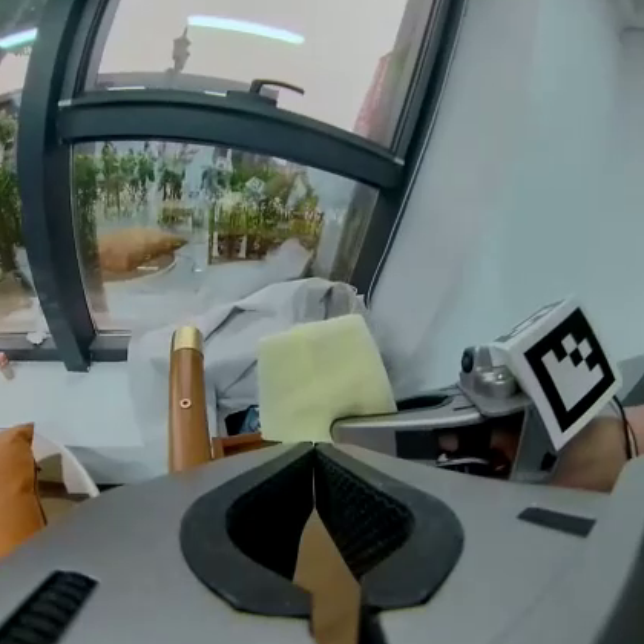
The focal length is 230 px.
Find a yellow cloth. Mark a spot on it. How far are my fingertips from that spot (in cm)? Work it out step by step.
Where the fingertips would meet: pixel (323, 438), depth: about 11.0 cm
Yellow cloth: pixel (322, 373), depth: about 15.7 cm
Forward = object depth - fingertip depth = 15.7 - 11.0 = 4.7 cm
Right of the fingertips: about 0.2 cm
Down from the fingertips: about -2.5 cm
Total distance = sqrt(forward^2 + right^2 + down^2) = sqrt(4.7^2 + 0.2^2 + (-2.5)^2) = 5.3 cm
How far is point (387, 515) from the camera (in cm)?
5.9
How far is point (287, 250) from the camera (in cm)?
82.1
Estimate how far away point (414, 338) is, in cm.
59.0
